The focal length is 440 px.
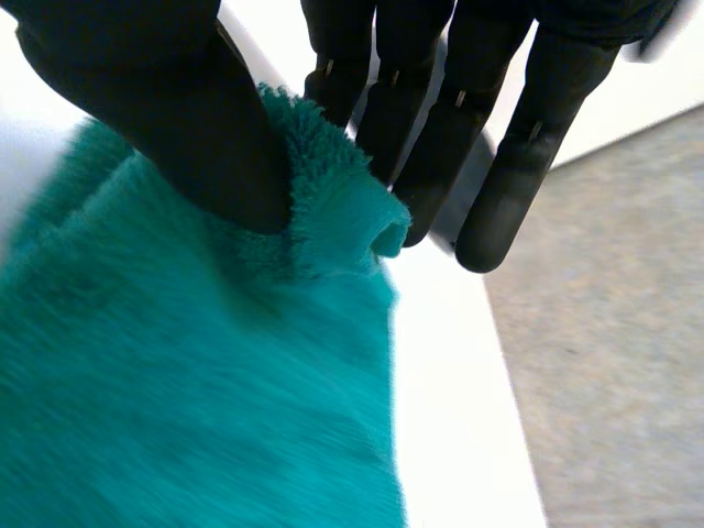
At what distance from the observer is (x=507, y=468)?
1.547 feet

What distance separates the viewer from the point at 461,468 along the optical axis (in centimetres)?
34.4

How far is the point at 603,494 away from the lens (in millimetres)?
528

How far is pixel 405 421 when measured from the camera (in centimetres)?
28.8

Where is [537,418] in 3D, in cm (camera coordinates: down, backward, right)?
(22.6, -61.6, 27.0)

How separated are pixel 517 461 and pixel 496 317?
0.861 ft

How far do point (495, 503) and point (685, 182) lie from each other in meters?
0.60

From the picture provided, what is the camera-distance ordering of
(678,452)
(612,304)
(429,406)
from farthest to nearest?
(612,304) → (678,452) → (429,406)

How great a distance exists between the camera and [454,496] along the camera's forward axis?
0.31m

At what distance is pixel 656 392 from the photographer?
1.820ft

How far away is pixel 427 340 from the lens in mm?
393

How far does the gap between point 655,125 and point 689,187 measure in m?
0.15

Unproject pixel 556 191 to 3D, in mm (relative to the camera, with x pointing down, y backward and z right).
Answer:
(-129, -810, 390)

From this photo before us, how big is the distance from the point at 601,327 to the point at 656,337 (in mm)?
68

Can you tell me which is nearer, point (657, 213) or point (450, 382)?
point (450, 382)

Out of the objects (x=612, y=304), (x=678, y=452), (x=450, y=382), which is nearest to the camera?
(x=450, y=382)

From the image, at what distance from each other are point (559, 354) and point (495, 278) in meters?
0.18

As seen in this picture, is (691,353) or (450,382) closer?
(450,382)

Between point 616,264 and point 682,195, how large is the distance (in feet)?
0.49

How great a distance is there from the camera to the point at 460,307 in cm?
55.8

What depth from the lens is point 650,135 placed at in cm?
76.0

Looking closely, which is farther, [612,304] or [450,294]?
[612,304]

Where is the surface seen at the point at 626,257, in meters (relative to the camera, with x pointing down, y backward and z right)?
(-0.004, -0.669, 0.433)
